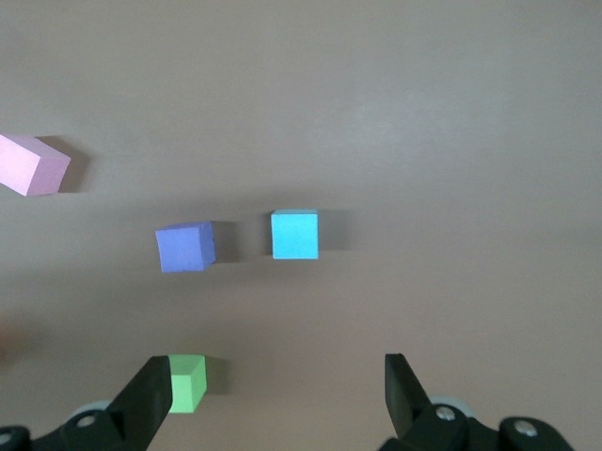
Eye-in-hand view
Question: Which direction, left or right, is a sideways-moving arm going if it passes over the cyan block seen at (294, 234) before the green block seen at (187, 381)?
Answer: left

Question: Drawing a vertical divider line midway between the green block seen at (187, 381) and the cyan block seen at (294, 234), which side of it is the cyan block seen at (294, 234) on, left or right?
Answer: right

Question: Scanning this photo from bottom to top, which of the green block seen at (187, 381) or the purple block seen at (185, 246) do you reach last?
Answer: the purple block

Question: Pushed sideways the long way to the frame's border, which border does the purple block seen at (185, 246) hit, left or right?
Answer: right

